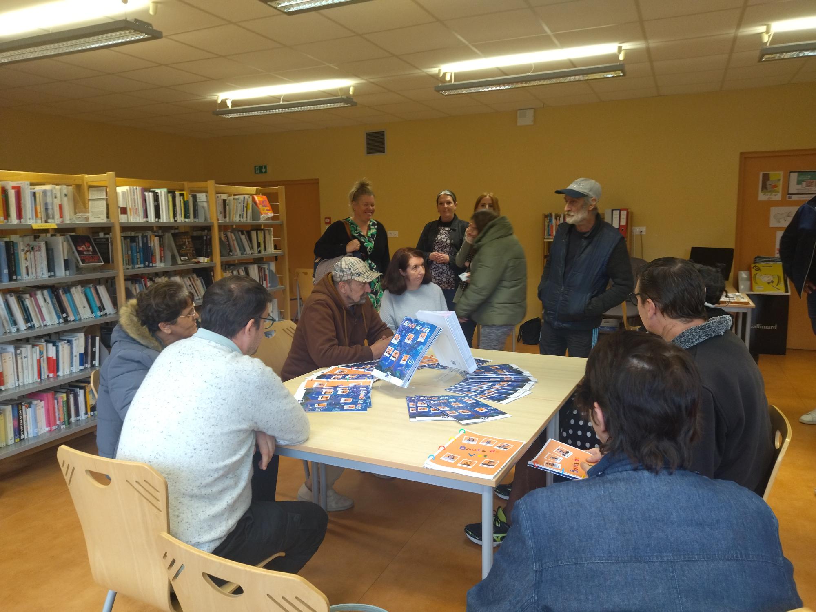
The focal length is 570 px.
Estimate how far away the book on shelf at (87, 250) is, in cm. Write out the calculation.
Edges: (67, 235), (103, 264)
Real span ≈ 30.2 cm
Span in pixels = sqrt((103 - 67)^2 + (264 - 235)^2) = 46 px
Depth = focal length * real span / span in pixels = 570 * 30.2 / 46 = 374.2 cm
